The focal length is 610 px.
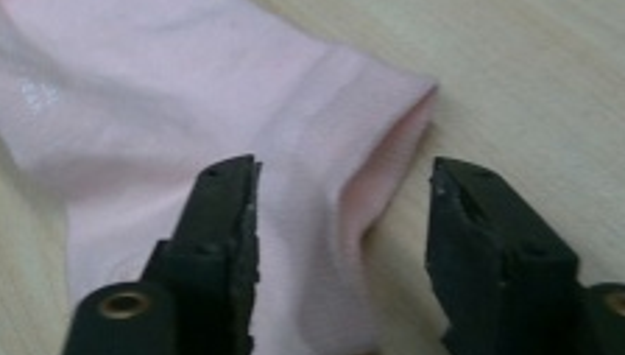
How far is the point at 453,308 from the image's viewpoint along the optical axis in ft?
0.282

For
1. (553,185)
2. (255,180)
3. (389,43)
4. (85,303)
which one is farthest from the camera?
(389,43)

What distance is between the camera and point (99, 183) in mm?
142

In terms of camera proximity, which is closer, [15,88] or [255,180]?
[255,180]

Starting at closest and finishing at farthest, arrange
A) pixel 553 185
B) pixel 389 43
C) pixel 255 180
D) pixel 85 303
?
pixel 85 303, pixel 255 180, pixel 553 185, pixel 389 43

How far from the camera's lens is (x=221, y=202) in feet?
0.269

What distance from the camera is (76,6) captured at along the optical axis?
0.566 ft

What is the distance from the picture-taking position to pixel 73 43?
168 millimetres

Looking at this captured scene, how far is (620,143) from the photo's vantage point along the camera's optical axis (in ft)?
0.419

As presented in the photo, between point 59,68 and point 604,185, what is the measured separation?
5.27 inches

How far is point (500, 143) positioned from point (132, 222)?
3.45 inches

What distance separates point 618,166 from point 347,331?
0.213ft

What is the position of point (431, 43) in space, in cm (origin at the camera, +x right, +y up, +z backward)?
(2.8, 3.2, -14.6)

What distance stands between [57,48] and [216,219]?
0.381ft

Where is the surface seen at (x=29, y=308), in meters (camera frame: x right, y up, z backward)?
(-0.068, -0.032, -0.144)

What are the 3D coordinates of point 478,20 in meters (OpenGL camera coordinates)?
(0.040, 0.037, -0.146)

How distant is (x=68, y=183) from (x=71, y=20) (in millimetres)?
58

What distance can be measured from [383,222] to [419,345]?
2.7 cm

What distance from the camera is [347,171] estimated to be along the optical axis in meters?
0.129

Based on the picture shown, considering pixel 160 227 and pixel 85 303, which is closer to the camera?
pixel 85 303

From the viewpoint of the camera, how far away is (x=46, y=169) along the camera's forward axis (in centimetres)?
13.7

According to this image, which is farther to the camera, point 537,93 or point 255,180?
point 537,93

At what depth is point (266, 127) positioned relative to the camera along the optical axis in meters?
0.143
